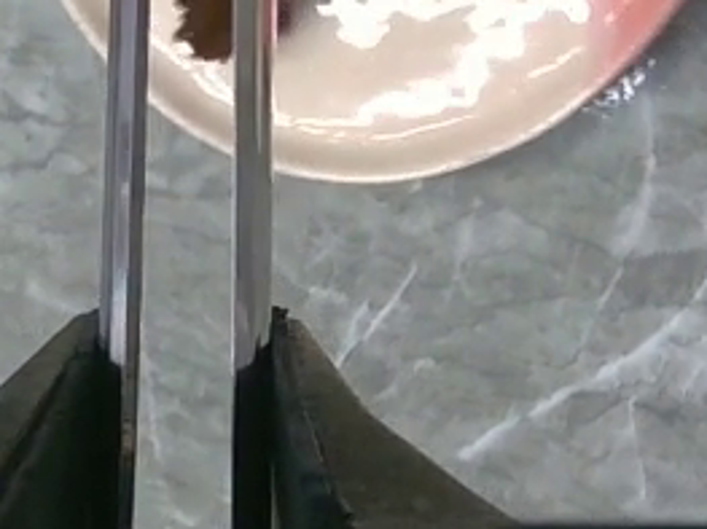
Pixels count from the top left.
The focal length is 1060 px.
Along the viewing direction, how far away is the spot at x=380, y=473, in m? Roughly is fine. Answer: 0.09 m
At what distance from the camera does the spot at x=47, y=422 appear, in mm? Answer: 101 mm
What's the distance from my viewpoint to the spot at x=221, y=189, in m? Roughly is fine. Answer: 0.31 m
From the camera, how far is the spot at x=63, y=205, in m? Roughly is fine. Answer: 0.36 m
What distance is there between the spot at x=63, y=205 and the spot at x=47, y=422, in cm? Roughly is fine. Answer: 27 cm
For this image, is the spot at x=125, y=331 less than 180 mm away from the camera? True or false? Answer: true
